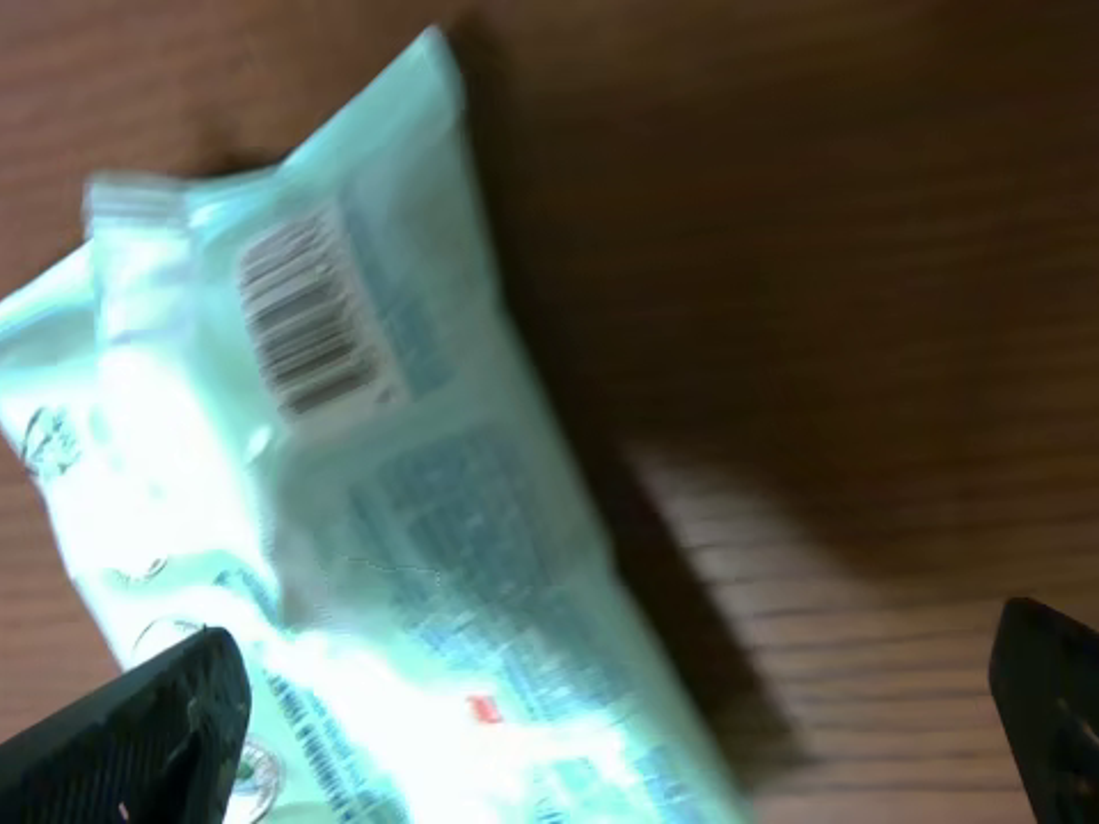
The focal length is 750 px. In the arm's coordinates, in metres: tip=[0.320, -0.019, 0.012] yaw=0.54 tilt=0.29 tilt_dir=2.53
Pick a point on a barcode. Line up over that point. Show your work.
Barcode: pixel (298, 278)
Where the gripper would land: (600, 674)
Error right in the image ≈ -0.037 m
Error up in the image ≈ 0.051 m
Image right, in the arm's axes = (cos(yaw), sin(yaw)) = (cos(0.54), sin(0.54)) = (0.858, 0.514)
Image up, in the arm's axes = (-sin(yaw), cos(yaw)) = (-0.514, 0.858)
Move = error right × image right + error up × image up = -0.037 × (0.858, 0.514) + 0.051 × (-0.514, 0.858) = (-0.058, 0.025) m
Goal = tip + move = (0.320, -0.019) + (-0.058, 0.025) = (0.262, 0.006) m
Distance to move = √((-0.058)² + 0.025²) = 0.063 m
Already lined up (within 0.02 m)? 0.063 ≥ 0.02, so no
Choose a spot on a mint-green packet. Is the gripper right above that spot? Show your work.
Mint-green packet: pixel (252, 376)
Where the gripper would land: (600, 674)
Error right in the image ≈ -0.043 m
Error up in the image ≈ 0.040 m
Image right, in the arm's axes = (cos(yaw), sin(yaw)) = (cos(0.54), sin(0.54)) = (0.858, 0.514)
Image up, in the arm's axes = (-sin(yaw), cos(yaw)) = (-0.514, 0.858)
Move = error right × image right + error up × image up = -0.043 × (0.858, 0.514) + 0.040 × (-0.514, 0.858) = (-0.057, 0.012) m
Goal = tip + move = (0.320, -0.019) + (-0.057, 0.012) = (0.263, -0.007) m
Distance to move = √((-0.057)² + 0.012²) = 0.058 m
Lined up (within 0.02 m)? 0.058 ≥ 0.02, so no
